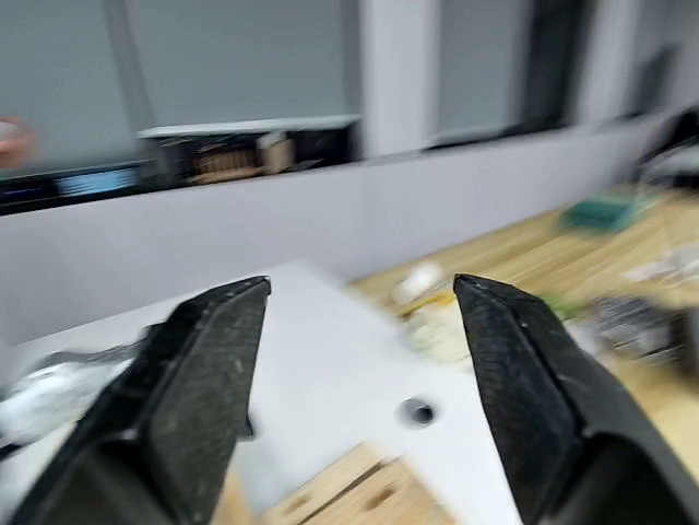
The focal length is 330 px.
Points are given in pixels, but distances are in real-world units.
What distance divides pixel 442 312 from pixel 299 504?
396 millimetres

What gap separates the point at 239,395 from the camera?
82 millimetres

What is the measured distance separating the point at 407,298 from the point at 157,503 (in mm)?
800

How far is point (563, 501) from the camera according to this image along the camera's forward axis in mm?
57

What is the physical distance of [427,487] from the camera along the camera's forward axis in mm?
400

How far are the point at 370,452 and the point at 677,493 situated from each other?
45.9 centimetres

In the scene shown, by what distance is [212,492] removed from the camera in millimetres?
70

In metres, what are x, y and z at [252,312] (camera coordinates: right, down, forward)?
(-0.029, 0.011, 0.091)

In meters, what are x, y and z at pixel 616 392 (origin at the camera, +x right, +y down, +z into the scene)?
(0.045, 0.021, 0.057)

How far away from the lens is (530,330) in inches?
2.56

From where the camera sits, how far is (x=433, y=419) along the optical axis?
19.52 inches

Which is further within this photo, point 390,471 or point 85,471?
point 390,471

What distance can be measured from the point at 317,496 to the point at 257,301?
39.4 cm

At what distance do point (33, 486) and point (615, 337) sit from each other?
0.799 metres

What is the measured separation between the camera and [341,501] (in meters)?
0.384

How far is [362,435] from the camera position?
0.475 metres

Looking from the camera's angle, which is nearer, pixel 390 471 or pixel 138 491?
pixel 138 491

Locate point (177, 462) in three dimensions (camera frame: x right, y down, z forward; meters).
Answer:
(-0.033, 0.034, 0.060)

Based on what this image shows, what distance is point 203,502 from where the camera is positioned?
68 mm

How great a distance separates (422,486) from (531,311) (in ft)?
1.362
